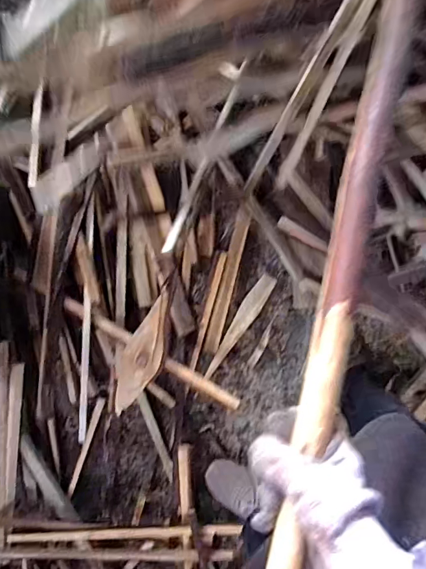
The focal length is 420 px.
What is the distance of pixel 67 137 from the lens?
2.609 feet

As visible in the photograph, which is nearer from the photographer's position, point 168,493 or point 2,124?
point 2,124

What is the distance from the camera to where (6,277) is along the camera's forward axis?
866mm

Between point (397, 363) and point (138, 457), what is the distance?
1.928ft

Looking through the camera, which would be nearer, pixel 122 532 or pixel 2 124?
pixel 2 124

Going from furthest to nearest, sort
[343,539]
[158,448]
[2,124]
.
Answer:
[158,448], [2,124], [343,539]

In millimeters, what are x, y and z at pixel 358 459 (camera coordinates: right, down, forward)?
(113, 136, 324)

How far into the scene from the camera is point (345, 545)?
0.947 feet

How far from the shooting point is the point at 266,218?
80.7 cm

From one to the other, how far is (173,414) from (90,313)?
27.8cm

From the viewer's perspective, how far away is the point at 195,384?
2.653 feet

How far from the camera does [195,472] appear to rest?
35.35 inches

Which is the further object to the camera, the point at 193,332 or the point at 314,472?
the point at 193,332

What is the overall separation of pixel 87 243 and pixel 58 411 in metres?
0.379

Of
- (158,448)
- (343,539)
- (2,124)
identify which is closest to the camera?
(343,539)

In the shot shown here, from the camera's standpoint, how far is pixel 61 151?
799 mm

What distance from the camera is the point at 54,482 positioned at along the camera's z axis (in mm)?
904

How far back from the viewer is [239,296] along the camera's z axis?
86.3cm

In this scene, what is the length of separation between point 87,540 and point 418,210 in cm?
94.3

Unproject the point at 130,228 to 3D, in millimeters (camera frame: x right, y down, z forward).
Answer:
(-165, -112, 832)

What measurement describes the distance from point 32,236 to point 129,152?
0.816 ft

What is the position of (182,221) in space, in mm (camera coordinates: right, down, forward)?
(-43, -88, 584)

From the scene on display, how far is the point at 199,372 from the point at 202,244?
0.266 meters
